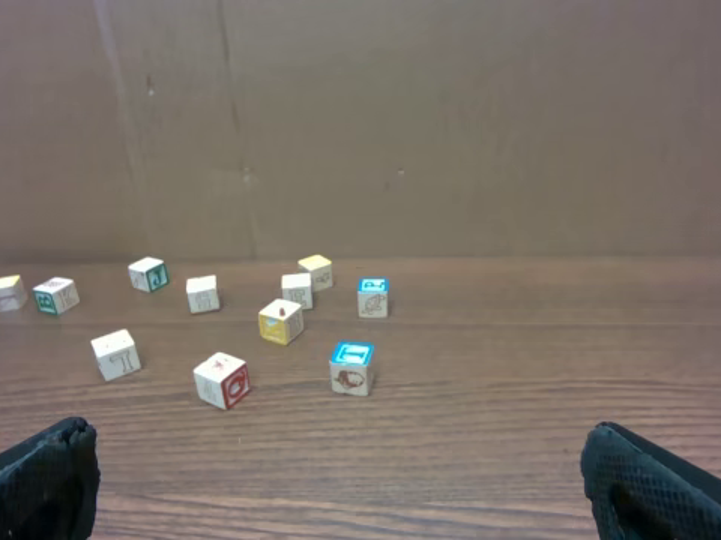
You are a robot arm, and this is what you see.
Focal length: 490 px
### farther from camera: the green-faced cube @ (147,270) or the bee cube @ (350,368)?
The green-faced cube is further.

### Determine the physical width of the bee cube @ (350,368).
3.3 cm wide.

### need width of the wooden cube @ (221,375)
4.7 cm or so.

